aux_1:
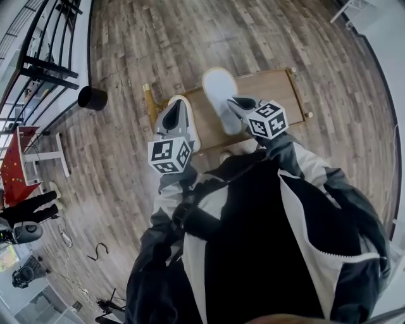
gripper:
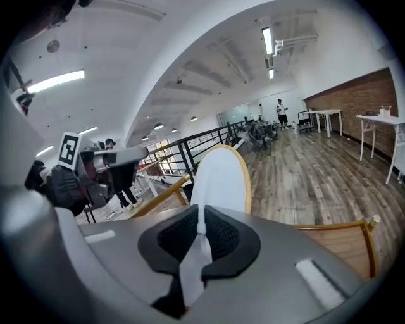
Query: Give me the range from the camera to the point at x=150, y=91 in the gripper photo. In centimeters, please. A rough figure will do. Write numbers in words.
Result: One hundred fifty-four centimetres.
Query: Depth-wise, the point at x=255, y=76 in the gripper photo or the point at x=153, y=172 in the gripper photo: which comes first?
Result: The point at x=153, y=172 in the gripper photo.
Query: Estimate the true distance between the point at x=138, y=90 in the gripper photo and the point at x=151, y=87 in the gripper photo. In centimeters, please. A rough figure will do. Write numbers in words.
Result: Eighty centimetres.
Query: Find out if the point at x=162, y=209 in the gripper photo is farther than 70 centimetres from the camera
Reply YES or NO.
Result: YES.
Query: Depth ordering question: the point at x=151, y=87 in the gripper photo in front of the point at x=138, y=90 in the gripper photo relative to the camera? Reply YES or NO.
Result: YES.
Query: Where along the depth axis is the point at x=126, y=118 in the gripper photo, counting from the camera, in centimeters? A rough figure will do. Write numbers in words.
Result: Three hundred eleven centimetres.
